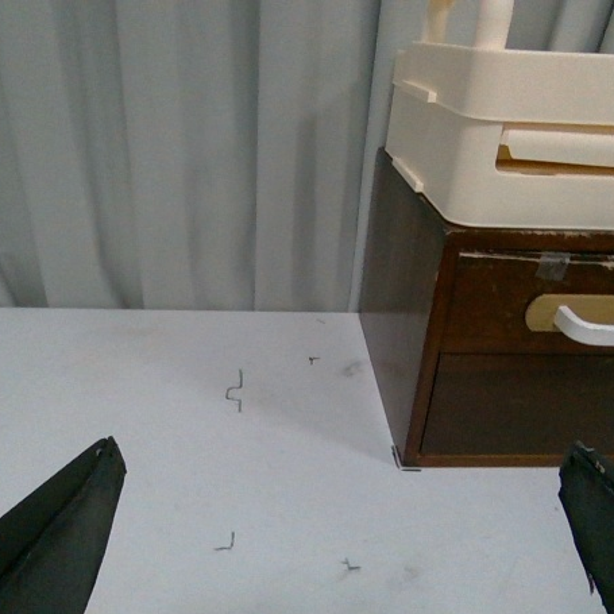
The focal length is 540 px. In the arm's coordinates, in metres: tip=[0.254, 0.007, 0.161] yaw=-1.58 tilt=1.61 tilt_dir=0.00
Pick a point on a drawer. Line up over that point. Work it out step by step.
Drawer: pixel (498, 289)
Spot straight below the gripper: below the image
Offset right in the image ≈ 0.146 m
Offset up in the image ≈ 0.265 m
Image right, in the arm's axes = (cos(yaw), sin(yaw)) = (cos(-1.58), sin(-1.58)) = (-0.009, -1.000)
Image up, in the arm's axes = (-sin(yaw), cos(yaw)) = (1.000, -0.009)
Move = offset right * image right + offset up * image up = 0.146 * (-0.009, -1.000) + 0.265 * (1.000, -0.009) = (0.264, -0.148) m
New position = tip + move = (0.254, 0.007) + (0.264, -0.148) = (0.518, -0.141) m
Distance to move = sqrt(0.264^2 + (-0.148)^2) = 0.303 m
Already lined up (within 0.02 m)? 0.303 >= 0.02, so no
